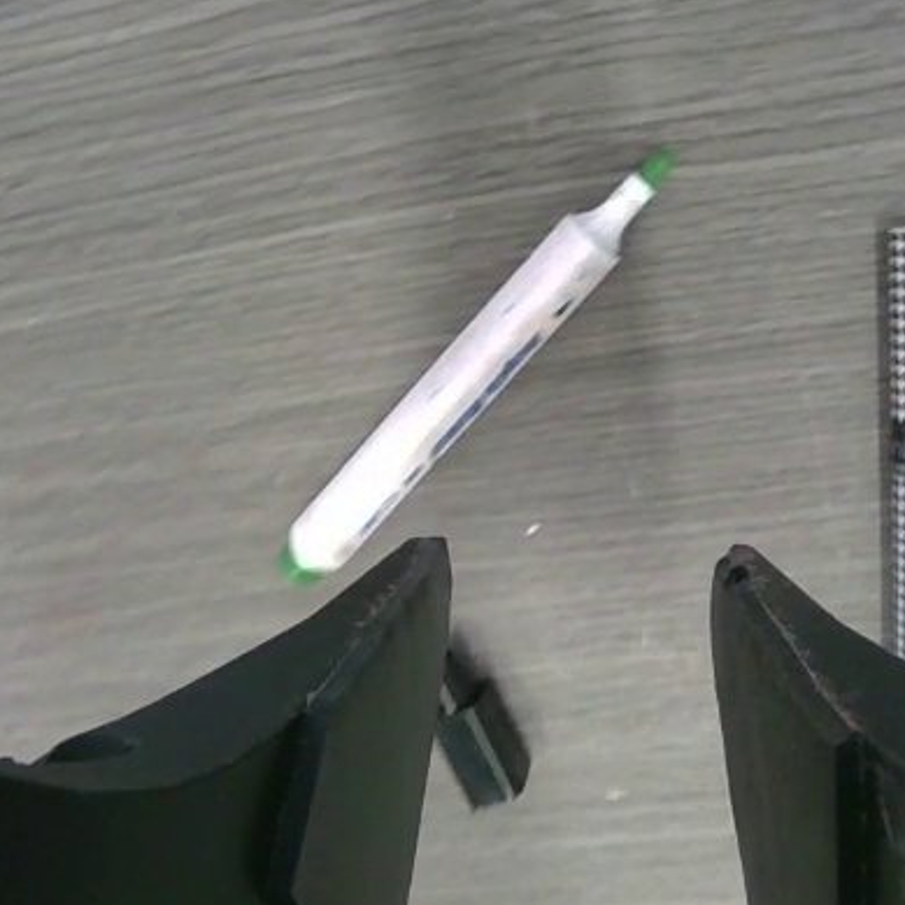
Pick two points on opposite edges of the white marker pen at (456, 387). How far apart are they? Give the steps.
True size ≈ 11.1 cm
Edges: (287, 575), (669, 152)
Size in the image = √((669 - 287)² + (575 - 152)²) = 570 px
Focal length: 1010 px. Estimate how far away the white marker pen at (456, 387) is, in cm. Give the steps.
Distance = focal length × true size / size in the image = 1010 × 11.1 / 570 = 19.7 cm
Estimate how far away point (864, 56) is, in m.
0.178
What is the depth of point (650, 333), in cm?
19.4
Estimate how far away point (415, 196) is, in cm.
19.1
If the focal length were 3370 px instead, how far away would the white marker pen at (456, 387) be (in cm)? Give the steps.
Distance = focal length × true size / size in the image = 3370 × 11.1 / 570 = 65.6 cm
